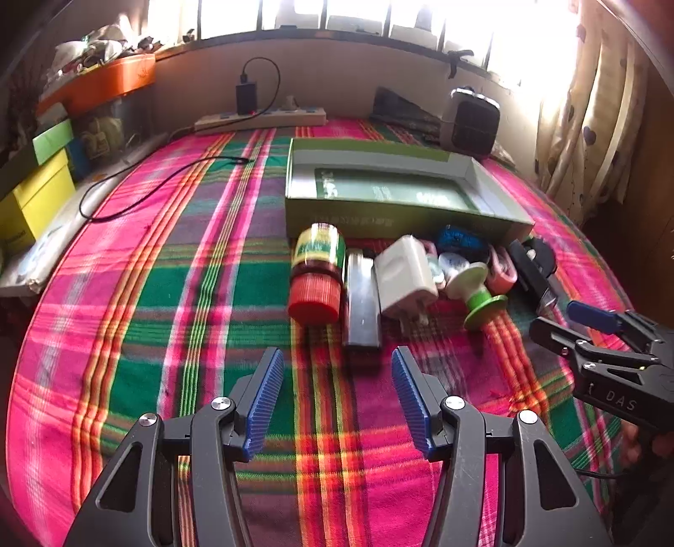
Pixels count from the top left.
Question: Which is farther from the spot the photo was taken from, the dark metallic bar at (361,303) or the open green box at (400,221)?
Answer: That would be the open green box.

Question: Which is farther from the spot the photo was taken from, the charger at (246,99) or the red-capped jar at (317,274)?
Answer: That would be the charger.

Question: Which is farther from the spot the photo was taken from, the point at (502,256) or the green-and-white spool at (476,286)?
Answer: That would be the point at (502,256).

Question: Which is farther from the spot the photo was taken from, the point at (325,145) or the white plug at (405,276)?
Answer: That would be the point at (325,145).

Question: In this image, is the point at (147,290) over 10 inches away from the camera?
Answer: No

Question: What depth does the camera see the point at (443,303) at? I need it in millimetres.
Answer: 167 millimetres.

